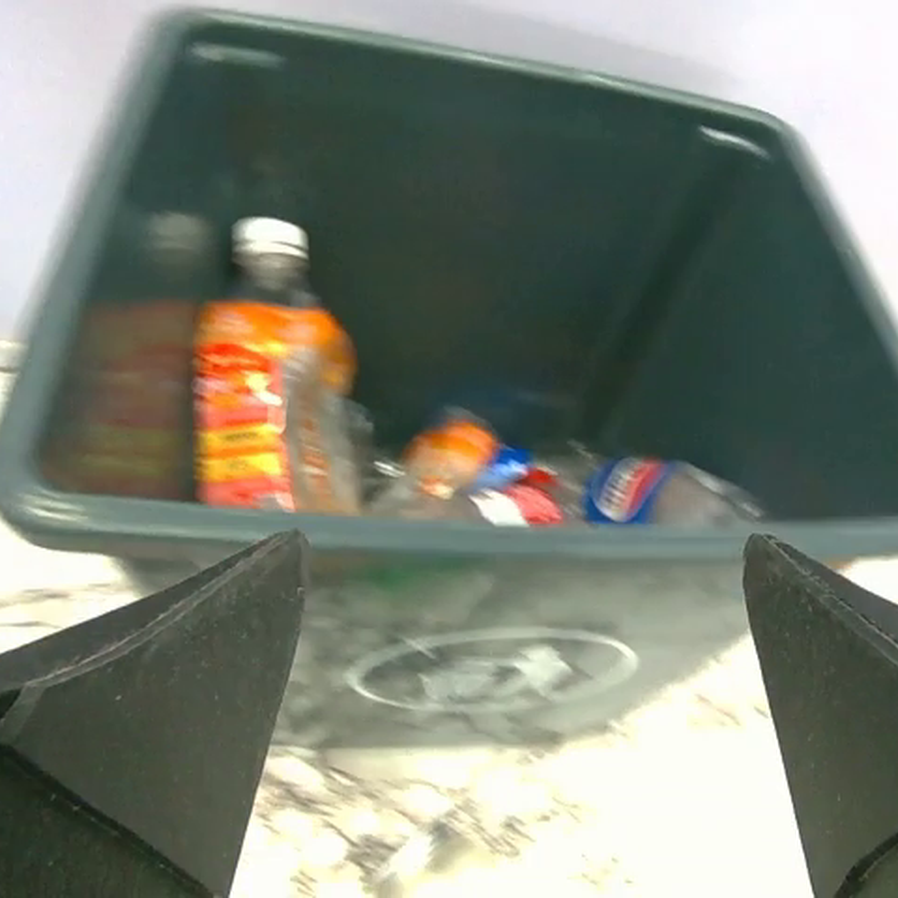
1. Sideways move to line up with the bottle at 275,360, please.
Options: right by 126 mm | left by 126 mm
left by 126 mm
